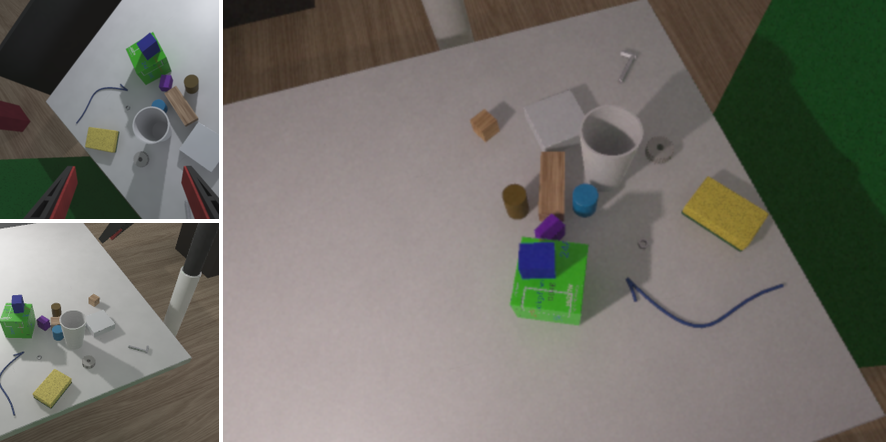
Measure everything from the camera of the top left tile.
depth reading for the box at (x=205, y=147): 37.1 centimeters
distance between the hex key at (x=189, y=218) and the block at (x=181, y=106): 26.0 centimeters
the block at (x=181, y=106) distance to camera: 41.3 centimeters
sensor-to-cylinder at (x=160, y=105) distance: 42.9 centimeters
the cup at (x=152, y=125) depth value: 45.4 centimeters
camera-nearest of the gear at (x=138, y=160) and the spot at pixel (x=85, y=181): the gear at (x=138, y=160)
